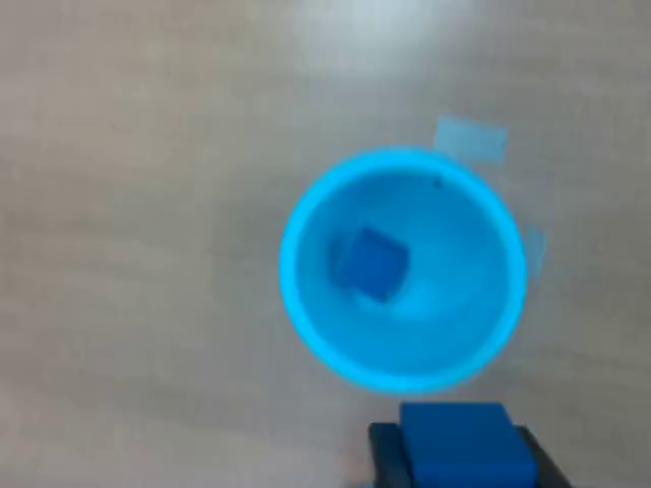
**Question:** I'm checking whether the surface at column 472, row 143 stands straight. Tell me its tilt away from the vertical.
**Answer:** 89°

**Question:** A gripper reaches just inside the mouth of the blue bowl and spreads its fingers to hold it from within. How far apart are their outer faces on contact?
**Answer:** 0.09 metres

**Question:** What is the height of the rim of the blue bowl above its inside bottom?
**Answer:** 0.07 metres

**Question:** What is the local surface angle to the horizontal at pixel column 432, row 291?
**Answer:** 6°

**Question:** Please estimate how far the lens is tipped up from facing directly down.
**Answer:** 18°

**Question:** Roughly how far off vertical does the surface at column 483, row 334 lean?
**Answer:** 5°

